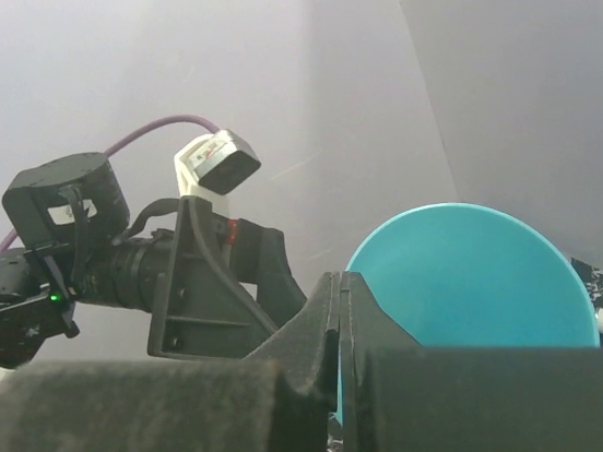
<question>is the surface at 541,197 nearer to camera compared to the surface at 82,133
Answer yes or no.</question>
<answer>no</answer>
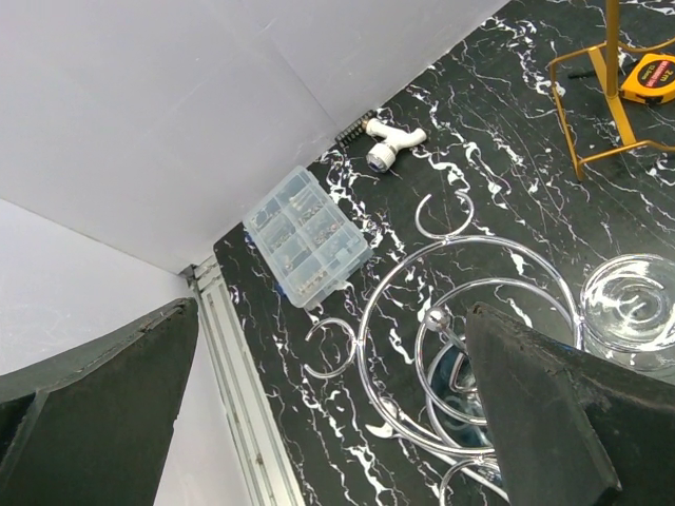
<question>is the surface at 283,267 nearer to camera compared to the surface at 192,323
Answer yes or no.</question>
<answer>no</answer>
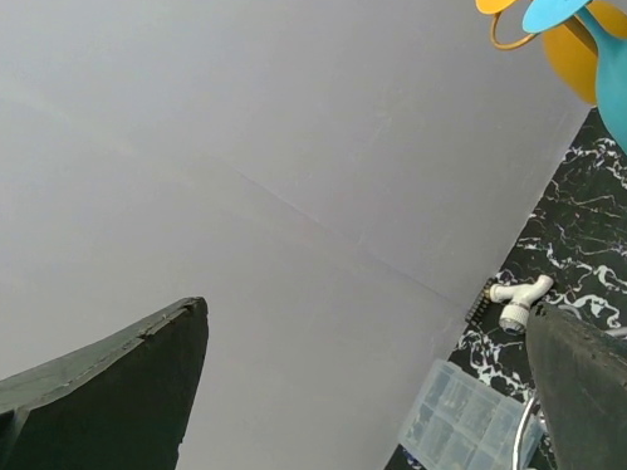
<question>is the surface at 500,459 nearer to camera compared to the surface at 429,47
Answer yes or no.</question>
<answer>yes</answer>
